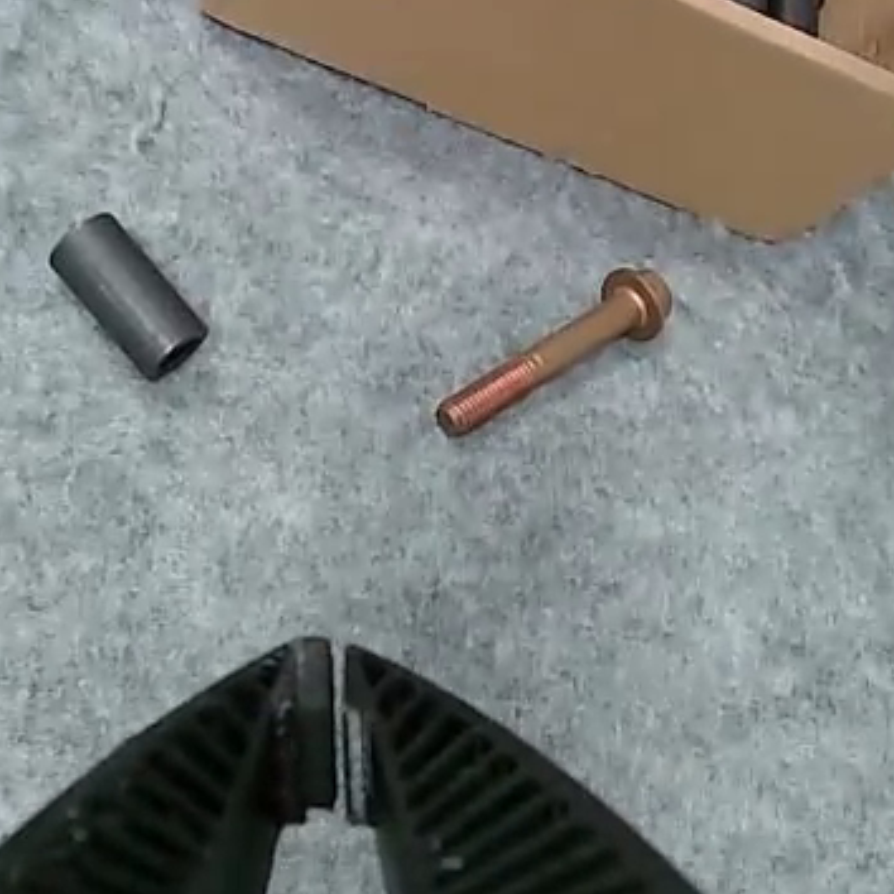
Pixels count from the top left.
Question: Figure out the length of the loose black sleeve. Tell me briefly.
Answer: Around 0.037m, longest side.

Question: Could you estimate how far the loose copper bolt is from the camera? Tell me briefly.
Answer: The loose copper bolt sits about 0.275m away.

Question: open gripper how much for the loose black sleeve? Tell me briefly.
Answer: Around 0.017m, I'd say.

